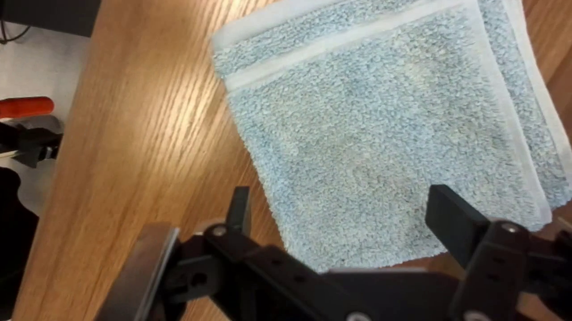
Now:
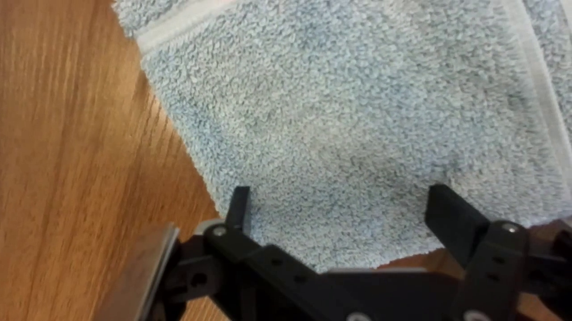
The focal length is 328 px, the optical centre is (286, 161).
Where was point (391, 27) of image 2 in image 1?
[410, 84]
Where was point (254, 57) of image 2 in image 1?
[312, 99]
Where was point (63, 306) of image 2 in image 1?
hidden
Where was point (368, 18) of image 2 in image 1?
[394, 77]
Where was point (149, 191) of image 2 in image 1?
[213, 197]
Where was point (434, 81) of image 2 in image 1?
[439, 123]
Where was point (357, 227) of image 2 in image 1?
[379, 231]
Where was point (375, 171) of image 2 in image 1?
[395, 188]
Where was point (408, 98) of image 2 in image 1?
[421, 134]
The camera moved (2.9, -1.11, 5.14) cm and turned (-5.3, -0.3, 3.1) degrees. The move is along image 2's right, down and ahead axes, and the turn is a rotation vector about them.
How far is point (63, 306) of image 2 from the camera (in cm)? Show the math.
Same point in image 1: hidden, so can't triangulate
Depth ≈ 23.5 cm
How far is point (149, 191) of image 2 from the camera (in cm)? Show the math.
Same point in image 1: (213, 197)
Lens distortion: small
Without the rotation = (213, 197) rotated by (5.3, 0.3, -3.1) degrees = (216, 170)
Disparity in x = 216 − 149 = 67 px
Pixels from centre = 216 − 286 = -70 px
Depth = (focal length × move right − pixels from centre × move ahead) ÷ disparity = (328 × 2.9 − (-70) × 5.14) ÷ 67 = (951.2 − (-359.8)) ÷ 67 = 1311 ÷ 67 = 19.6 cm
